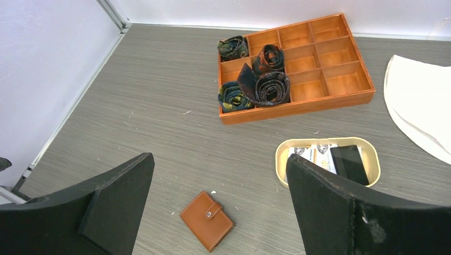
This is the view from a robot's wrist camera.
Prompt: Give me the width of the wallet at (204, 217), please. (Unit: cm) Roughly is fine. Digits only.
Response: 10

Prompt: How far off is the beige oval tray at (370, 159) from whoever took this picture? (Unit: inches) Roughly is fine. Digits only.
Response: 18

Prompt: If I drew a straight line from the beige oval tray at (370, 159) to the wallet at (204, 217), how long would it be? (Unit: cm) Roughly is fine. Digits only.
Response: 35

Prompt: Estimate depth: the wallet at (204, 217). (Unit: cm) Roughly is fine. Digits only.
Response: 48

